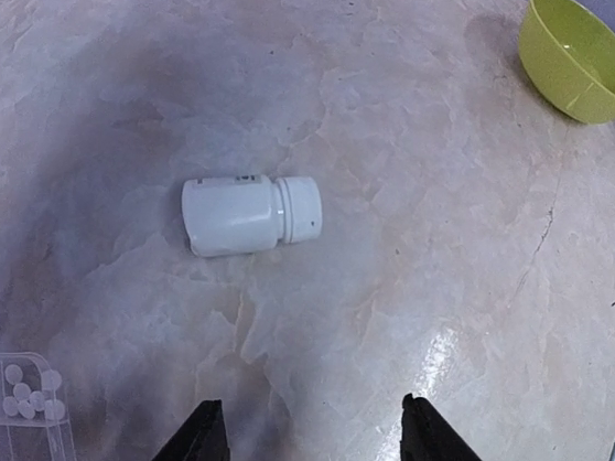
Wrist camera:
Question: real length of the white bottle?
[A] 10.0 cm
[B] 5.4 cm
Answer: B

Question: How wide does the white bottle measure?
[A] 3.1 cm
[B] 1.5 cm
[C] 0.4 cm
[D] 0.8 cm
Answer: A

Question: From the camera, how far is the white bottle?
[A] 61.0 cm
[B] 38.0 cm
[C] 14.7 cm
[D] 23.6 cm
Answer: C

Question: So how far away from us is the white cap at (x=301, y=193) in this picture?
[A] 7.3 cm
[B] 15.7 cm
Answer: B

